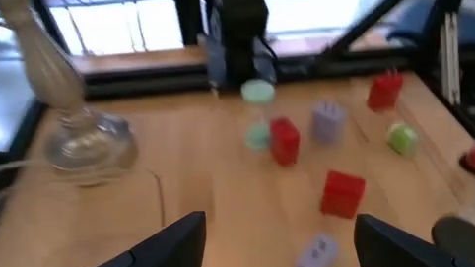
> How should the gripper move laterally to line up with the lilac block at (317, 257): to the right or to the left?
Right.
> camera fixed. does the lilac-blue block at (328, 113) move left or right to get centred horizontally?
Left.
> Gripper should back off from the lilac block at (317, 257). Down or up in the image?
Up.
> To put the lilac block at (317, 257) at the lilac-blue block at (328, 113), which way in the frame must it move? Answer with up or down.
Up.
